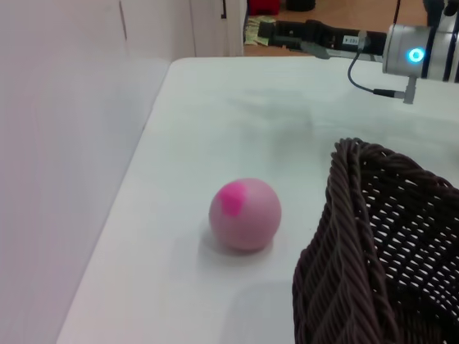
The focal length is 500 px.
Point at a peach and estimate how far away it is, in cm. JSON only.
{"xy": [243, 215], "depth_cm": 41.5}
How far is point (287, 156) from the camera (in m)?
0.567
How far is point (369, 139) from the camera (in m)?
0.591
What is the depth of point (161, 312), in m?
0.401
